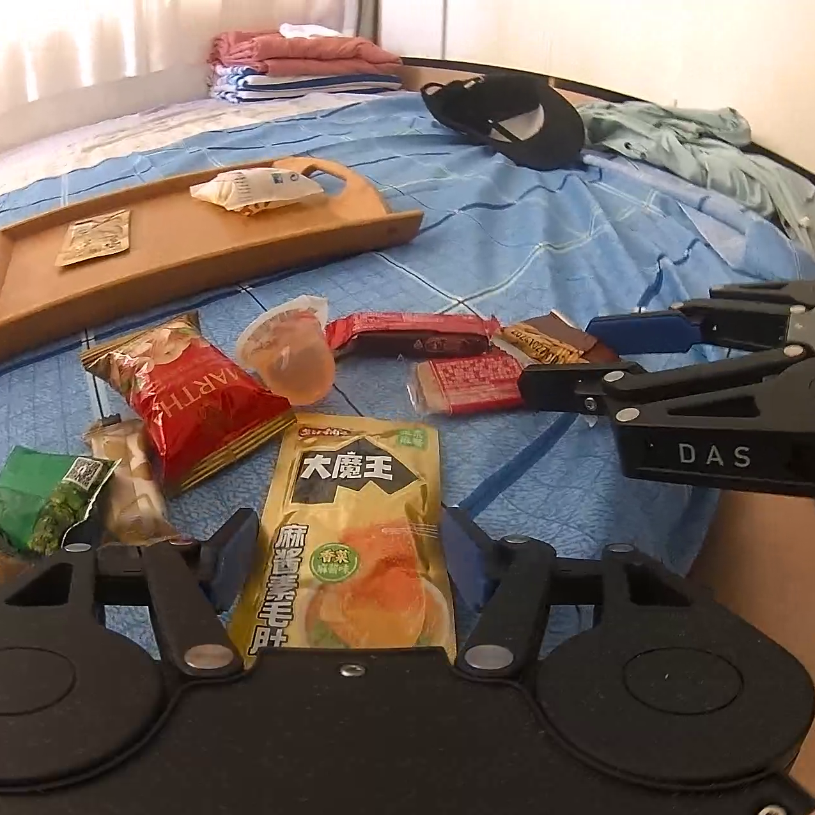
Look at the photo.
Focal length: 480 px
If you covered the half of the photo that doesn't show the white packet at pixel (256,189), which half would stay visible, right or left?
left
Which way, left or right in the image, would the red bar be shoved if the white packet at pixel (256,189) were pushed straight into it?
right
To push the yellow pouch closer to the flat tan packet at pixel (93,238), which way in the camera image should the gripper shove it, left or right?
left
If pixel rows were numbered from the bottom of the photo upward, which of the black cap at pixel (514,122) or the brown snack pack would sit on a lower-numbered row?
the brown snack pack
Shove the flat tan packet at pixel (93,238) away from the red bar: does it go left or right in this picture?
left
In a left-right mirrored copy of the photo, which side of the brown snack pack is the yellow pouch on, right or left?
right
